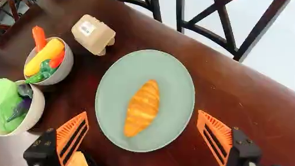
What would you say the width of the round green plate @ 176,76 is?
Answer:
about 257 mm
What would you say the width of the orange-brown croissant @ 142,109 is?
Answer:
about 68 mm
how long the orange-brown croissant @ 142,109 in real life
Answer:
about 126 mm
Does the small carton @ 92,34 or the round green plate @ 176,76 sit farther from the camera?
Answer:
the small carton
